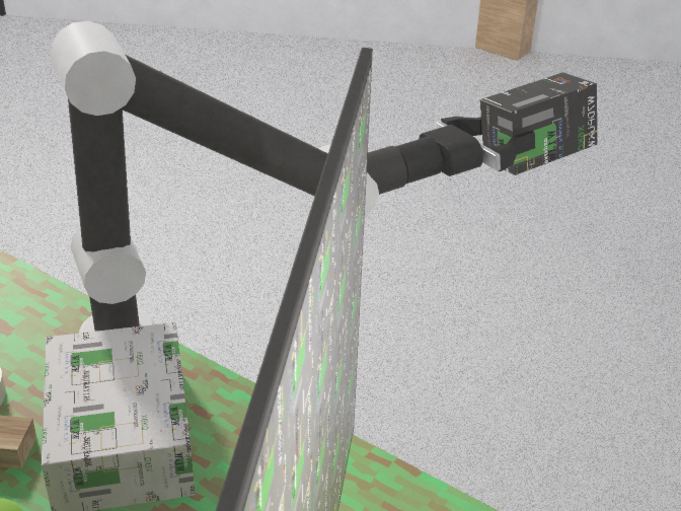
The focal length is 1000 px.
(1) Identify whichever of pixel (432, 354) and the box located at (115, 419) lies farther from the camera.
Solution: pixel (432, 354)
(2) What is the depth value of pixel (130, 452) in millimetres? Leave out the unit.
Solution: 902
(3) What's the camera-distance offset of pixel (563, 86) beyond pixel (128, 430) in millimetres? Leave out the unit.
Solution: 231
